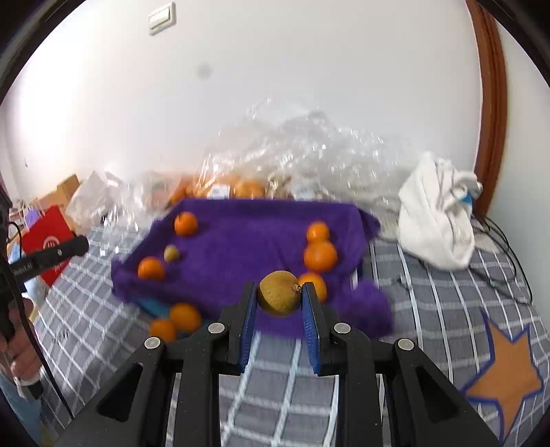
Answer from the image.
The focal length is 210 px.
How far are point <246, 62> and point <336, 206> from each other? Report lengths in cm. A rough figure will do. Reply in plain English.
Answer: Measured in 3D, the distance from point <246, 62> to point <336, 206> is 37 centimeters.
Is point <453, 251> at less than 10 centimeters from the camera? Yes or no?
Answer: No.
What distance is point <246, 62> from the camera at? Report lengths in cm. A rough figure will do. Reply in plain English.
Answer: Along the camera's viewing axis, point <246, 62> is 35 centimeters out.
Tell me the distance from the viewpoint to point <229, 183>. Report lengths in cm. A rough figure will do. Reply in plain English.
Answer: In this image, the depth of point <229, 183> is roughly 43 centimeters.
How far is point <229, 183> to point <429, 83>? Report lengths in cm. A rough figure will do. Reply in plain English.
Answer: Point <429, 83> lies at a distance from point <229, 183> of about 51 centimeters.
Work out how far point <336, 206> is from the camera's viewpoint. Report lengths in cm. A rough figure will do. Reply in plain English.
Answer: Point <336, 206> is at a depth of 32 centimeters.
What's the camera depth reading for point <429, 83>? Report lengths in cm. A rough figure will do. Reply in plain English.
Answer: Along the camera's viewing axis, point <429, 83> is 29 centimeters out.
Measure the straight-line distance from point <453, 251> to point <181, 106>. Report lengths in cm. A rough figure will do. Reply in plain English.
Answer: A string stretched from point <453, 251> to point <181, 106> would measure 63 centimeters.
